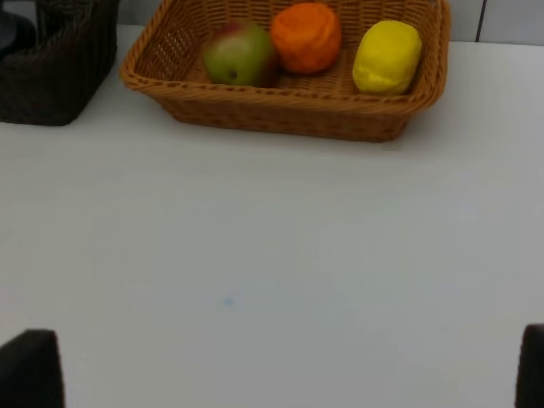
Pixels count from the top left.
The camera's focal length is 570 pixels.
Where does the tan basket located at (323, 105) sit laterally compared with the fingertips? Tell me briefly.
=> 39 mm right to line up with the tan basket located at (323, 105).
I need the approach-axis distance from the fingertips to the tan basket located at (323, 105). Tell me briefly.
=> 385 mm or so.
